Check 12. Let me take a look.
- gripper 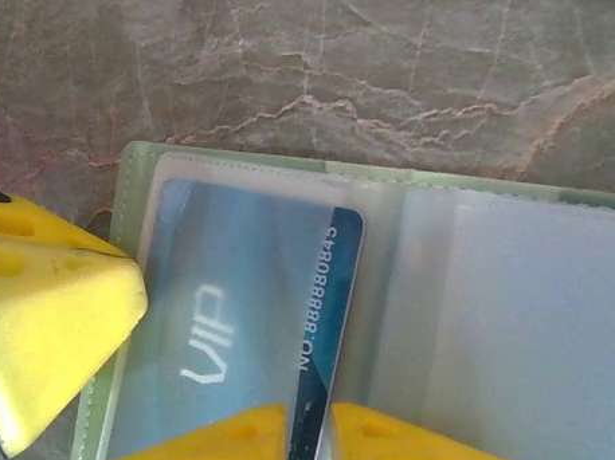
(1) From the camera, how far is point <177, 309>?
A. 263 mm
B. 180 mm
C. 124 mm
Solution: C
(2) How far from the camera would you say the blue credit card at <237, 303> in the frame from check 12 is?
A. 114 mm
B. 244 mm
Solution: A
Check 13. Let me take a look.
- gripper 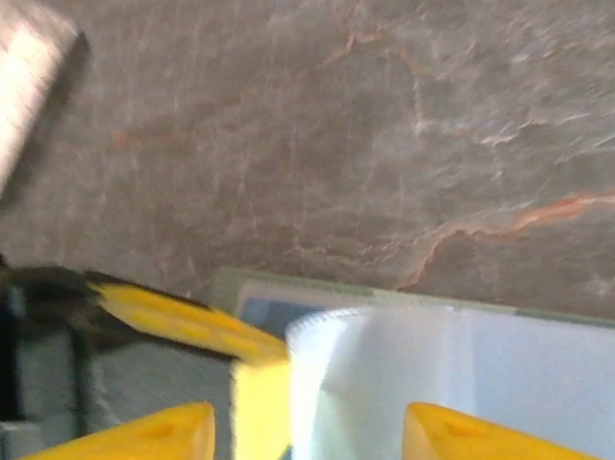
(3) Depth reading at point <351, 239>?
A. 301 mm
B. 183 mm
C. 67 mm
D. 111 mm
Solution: B
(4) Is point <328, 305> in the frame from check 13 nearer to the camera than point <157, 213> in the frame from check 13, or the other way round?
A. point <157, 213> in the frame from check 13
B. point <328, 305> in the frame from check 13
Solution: B
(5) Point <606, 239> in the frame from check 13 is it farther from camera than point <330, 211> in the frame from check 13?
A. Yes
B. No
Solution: B
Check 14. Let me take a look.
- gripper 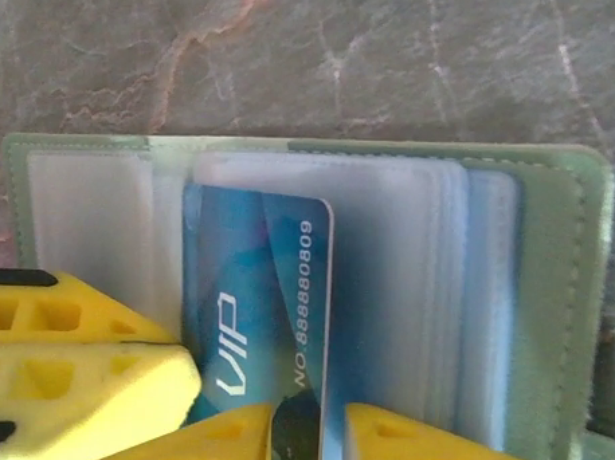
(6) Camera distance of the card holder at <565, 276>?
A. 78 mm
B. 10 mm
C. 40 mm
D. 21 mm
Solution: A
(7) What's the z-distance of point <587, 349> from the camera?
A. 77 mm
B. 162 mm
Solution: A
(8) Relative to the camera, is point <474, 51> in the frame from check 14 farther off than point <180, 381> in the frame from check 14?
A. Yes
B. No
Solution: B
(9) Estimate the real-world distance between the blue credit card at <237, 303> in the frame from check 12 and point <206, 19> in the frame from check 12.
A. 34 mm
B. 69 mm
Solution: B
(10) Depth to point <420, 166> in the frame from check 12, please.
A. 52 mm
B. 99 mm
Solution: B
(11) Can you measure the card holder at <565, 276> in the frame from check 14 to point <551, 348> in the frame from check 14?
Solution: 11 mm
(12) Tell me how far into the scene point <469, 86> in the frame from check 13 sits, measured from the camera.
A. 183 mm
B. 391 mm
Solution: A
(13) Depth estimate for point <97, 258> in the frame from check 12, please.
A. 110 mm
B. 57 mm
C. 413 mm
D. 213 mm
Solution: A
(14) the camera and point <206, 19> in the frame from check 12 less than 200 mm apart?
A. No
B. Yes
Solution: B
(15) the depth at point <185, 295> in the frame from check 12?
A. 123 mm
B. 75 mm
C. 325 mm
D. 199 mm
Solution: A
